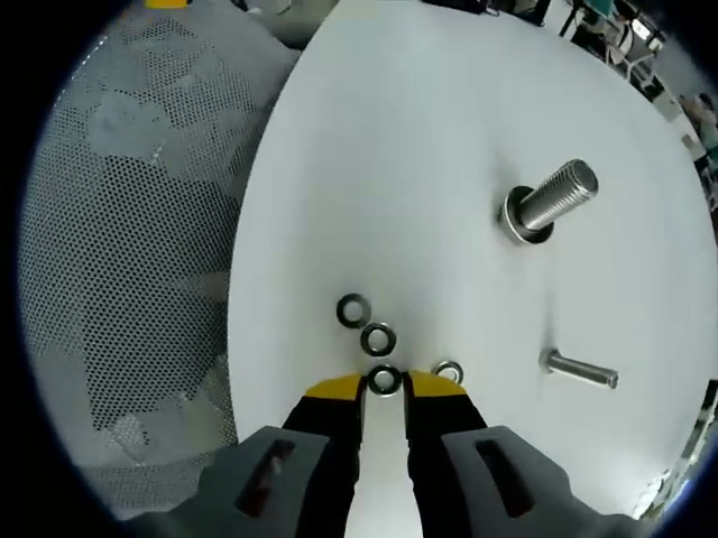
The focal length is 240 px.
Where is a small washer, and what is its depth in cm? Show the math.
Pixel: (383, 327)
Edges: (360, 340), (396, 340)
Size in pixels = 396 - 360 = 36 px
True size: about 1.9 cm
Depth = focal length * true size / size in pixels = 240 * 1.9 / 36 = 12.7 cm
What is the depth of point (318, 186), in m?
0.142
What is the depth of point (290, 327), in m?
0.129
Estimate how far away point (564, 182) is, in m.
0.072
